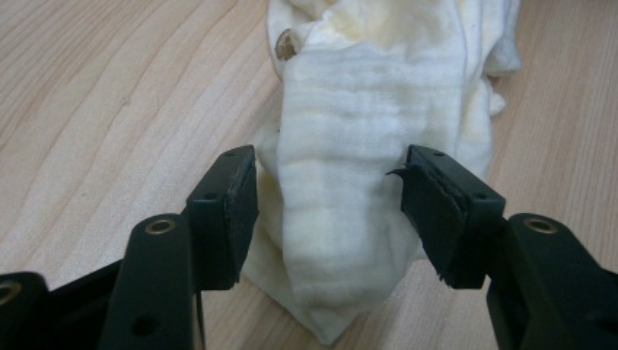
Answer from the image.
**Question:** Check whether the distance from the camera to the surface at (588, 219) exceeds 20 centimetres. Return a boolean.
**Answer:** false

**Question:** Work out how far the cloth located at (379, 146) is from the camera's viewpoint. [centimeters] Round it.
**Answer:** approx. 9 centimetres

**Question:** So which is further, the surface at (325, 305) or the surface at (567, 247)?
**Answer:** the surface at (325, 305)

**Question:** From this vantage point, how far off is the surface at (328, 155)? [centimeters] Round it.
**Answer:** approx. 9 centimetres

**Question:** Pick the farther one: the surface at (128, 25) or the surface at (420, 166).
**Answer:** the surface at (128, 25)

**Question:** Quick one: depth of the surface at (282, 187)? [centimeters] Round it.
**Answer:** approx. 8 centimetres

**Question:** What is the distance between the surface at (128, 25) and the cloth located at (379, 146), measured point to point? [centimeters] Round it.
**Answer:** approx. 13 centimetres

